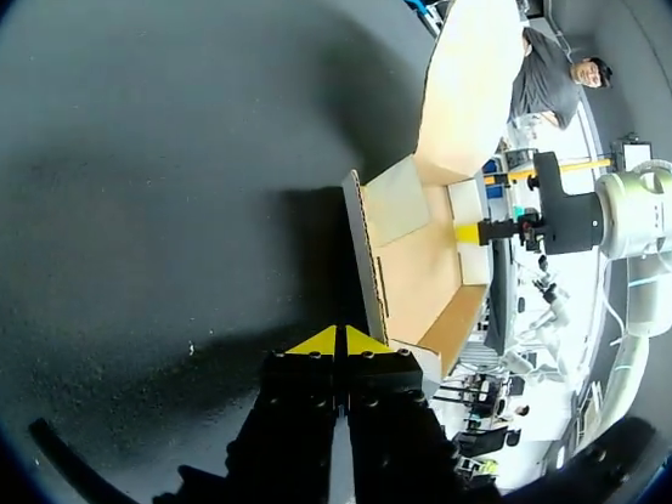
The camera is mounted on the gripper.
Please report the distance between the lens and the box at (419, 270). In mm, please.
I'd estimate 211 mm.
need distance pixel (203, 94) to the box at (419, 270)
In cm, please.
That's roughly 19.9 cm.
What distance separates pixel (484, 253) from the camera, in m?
The camera is 0.286 m from pixel (484, 253).
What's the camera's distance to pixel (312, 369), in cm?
I'd estimate 7.4 cm.
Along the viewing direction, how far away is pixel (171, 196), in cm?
The camera is 7.4 cm from pixel (171, 196).
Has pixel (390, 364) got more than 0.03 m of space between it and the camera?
Yes
